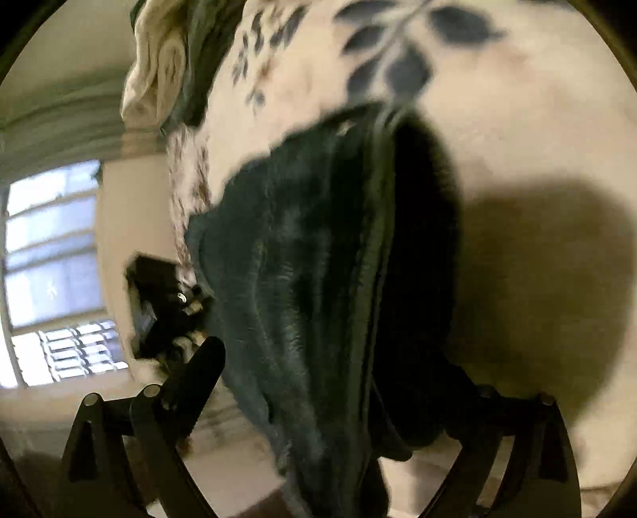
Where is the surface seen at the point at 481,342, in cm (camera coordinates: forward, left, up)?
(6.5, -5.5, -2.4)

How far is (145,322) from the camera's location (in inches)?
8.92

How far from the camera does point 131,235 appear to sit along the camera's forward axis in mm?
982

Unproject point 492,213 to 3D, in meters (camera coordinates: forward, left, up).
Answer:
(0.054, -0.049, 0.016)

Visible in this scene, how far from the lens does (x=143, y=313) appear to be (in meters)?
0.23

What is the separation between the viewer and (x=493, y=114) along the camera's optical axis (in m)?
0.04

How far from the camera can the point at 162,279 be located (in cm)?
24.3

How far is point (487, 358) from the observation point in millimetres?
63

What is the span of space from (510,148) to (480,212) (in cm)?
2.2

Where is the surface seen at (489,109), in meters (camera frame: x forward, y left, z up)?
(0.043, -0.047, 0.044)

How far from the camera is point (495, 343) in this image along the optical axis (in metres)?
0.06

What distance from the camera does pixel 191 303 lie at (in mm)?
266

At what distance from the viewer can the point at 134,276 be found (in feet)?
0.71
